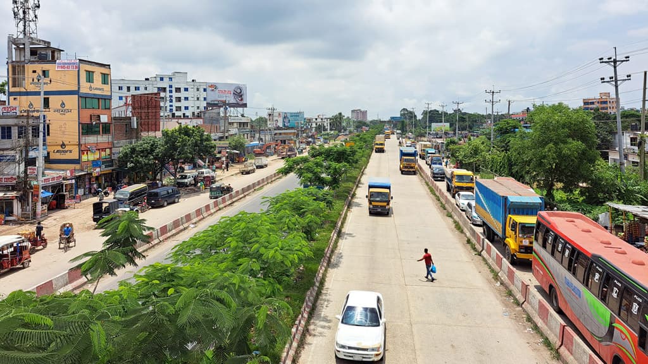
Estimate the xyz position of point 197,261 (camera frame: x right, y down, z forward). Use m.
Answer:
(-3.75, 2.38, 14.00)

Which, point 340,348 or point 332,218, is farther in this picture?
point 332,218

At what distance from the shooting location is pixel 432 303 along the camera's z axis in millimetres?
19141

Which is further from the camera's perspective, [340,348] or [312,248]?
[312,248]

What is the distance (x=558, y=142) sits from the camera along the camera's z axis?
109ft

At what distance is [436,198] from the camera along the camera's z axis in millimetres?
47438

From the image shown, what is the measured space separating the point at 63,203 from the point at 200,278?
37699 millimetres

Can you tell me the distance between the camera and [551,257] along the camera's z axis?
17562 millimetres

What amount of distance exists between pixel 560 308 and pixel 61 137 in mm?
46744

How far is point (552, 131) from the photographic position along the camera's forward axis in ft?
109

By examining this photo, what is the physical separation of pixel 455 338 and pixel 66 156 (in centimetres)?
4360

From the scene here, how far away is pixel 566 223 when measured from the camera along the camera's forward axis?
17.6 meters

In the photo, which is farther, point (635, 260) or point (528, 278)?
point (528, 278)

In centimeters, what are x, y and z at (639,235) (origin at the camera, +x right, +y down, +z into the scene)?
(1732, 294, 2588)

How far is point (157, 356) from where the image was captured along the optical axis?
22.9 feet

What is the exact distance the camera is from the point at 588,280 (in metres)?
14.1

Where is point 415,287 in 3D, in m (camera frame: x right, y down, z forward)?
(4.11, 4.76, 21.16)

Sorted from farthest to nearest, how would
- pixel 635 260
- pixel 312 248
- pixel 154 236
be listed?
pixel 154 236
pixel 312 248
pixel 635 260

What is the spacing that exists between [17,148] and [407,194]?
121 feet

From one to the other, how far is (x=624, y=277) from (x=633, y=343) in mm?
1739

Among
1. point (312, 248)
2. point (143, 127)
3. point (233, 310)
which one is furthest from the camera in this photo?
point (143, 127)

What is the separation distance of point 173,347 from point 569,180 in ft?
111

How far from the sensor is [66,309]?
7207mm
